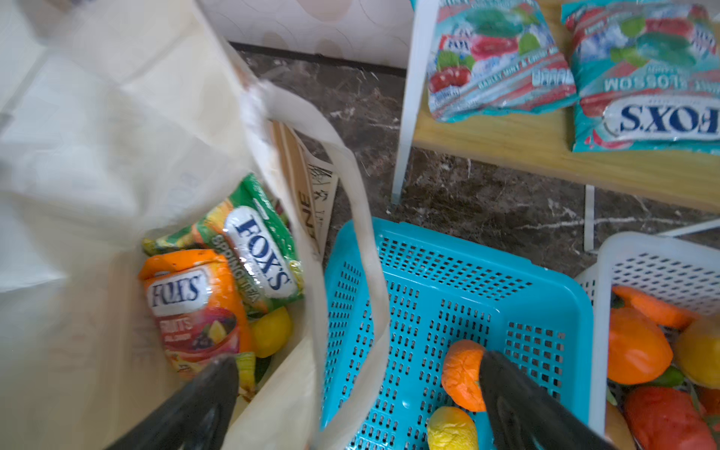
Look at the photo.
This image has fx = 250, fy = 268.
Input: Operator check: the orange packet at pixel <191, 294> left or right of TCP?
(1) left
(2) right
Output: (1) left
Input: how much further forward from the gripper tips to the orange packet at pixel <191, 294>
(1) 116 millimeters
(2) 64 millimeters
(3) 210 millimeters
(4) 382 millimeters
Output: (1) 116 millimeters
